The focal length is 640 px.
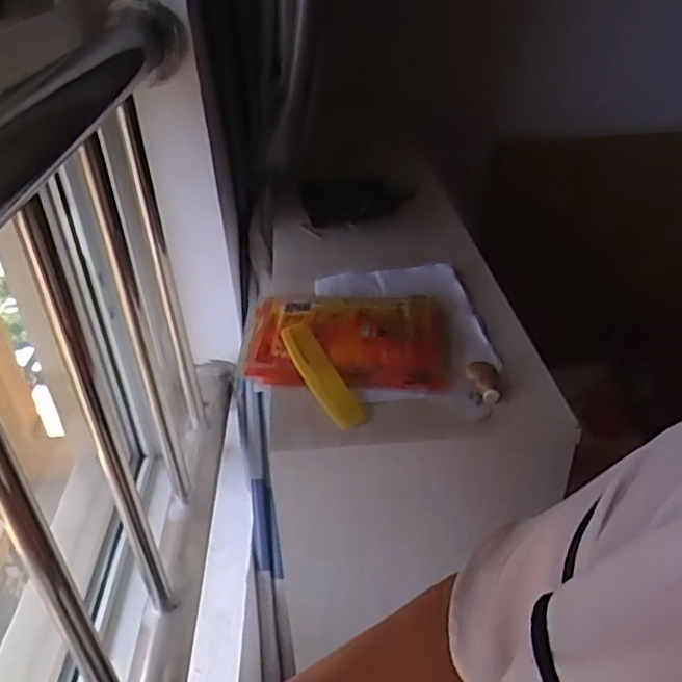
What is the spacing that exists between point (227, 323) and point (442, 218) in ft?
1.070

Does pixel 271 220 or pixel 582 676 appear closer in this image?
pixel 582 676

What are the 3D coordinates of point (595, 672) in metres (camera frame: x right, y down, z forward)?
(0.087, 0.114, 0.221)

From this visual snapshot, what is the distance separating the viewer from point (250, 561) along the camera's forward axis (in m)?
0.798

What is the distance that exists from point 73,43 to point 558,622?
2.085ft

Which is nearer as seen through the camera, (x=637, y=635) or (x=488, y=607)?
(x=637, y=635)

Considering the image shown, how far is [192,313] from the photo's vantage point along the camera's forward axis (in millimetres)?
886

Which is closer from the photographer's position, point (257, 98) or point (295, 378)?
point (295, 378)

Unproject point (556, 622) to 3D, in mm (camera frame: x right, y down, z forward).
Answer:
(83, 108, 246)

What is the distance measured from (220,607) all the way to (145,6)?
2.136 ft

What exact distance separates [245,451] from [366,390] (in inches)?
14.50

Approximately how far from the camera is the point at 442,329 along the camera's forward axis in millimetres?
584

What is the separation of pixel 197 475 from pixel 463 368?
34.2 centimetres

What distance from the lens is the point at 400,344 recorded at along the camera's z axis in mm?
562

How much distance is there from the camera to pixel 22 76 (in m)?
0.596

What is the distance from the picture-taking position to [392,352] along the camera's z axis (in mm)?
547

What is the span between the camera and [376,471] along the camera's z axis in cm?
49.0

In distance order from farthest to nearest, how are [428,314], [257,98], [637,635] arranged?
1. [257,98]
2. [428,314]
3. [637,635]

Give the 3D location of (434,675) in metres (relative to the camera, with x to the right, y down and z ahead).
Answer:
(0.051, 0.183, 0.351)

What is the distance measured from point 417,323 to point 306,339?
105mm

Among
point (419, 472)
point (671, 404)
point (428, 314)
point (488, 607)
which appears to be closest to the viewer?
point (488, 607)

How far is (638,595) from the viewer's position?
22.0 centimetres

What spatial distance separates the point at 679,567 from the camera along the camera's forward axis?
21.3 cm
